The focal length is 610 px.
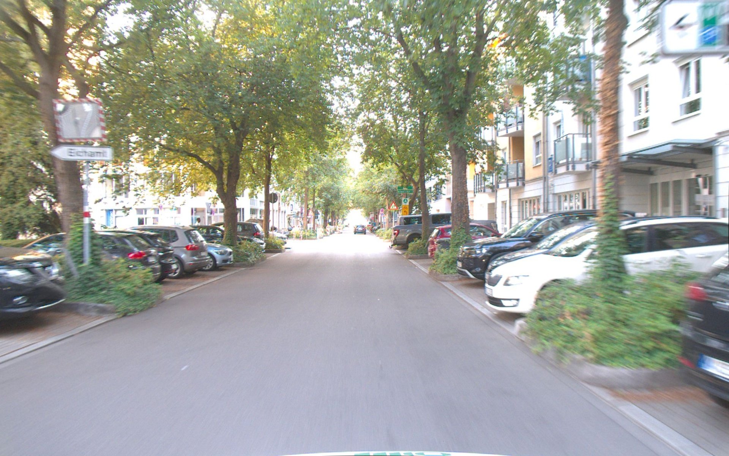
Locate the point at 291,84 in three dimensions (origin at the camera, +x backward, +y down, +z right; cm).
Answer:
(-2038, -444, -265)

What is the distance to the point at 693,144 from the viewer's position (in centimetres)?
1631

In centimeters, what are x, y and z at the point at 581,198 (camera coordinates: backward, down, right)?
(-2501, -101, 860)

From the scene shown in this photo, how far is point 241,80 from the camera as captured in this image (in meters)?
19.1

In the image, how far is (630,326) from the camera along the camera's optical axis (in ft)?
21.7

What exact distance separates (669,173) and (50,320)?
61.0ft

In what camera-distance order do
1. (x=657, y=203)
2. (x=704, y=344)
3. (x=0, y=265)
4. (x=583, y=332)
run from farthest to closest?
(x=657, y=203) > (x=0, y=265) > (x=583, y=332) > (x=704, y=344)

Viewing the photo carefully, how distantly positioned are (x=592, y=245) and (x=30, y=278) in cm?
802

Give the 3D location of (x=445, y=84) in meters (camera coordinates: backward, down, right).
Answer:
(-17.22, -3.74, 2.10)

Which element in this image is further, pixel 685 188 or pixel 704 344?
pixel 685 188

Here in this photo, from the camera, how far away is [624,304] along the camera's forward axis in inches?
248

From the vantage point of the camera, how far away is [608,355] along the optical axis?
6113 mm

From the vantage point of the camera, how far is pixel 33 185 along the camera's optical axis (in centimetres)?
2520

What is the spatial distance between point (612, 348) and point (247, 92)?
1931 centimetres

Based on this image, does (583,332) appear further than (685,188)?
No

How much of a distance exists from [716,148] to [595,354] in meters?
11.4

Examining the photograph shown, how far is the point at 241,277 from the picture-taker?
18780 mm

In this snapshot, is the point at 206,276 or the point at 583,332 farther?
the point at 206,276

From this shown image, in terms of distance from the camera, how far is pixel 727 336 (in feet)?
14.8

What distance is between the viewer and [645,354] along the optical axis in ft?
19.5

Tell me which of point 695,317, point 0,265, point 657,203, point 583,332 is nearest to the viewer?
point 695,317

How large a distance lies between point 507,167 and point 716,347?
30.4 meters

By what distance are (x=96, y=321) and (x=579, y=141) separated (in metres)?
18.6
